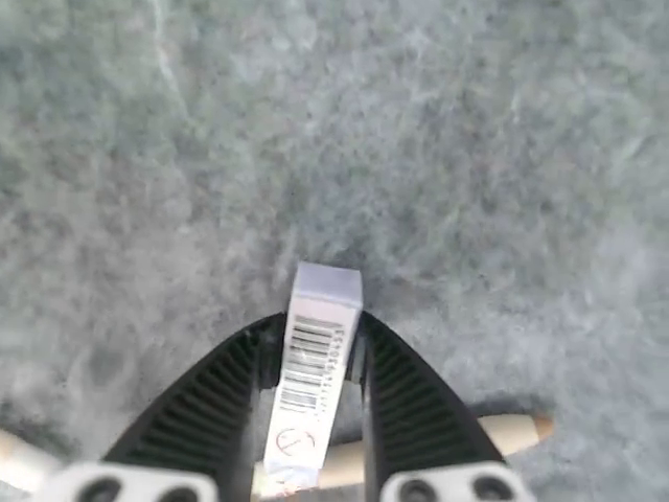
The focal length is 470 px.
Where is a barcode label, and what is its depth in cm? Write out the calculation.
Position in the image: (315, 340)
Opposite edges: (284, 360), (332, 371)
Size in the image = sqrt((332 - 284)^2 + (371 - 360)^2) = 49 px
True size ≈ 1.2 cm
Depth = focal length * true size / size in the image = 470 * 1.2 / 49 = 11.5 cm
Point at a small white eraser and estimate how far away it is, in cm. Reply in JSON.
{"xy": [326, 298], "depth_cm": 10.9}
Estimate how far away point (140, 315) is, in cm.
13.2
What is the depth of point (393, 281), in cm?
12.3
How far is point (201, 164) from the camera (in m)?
0.116
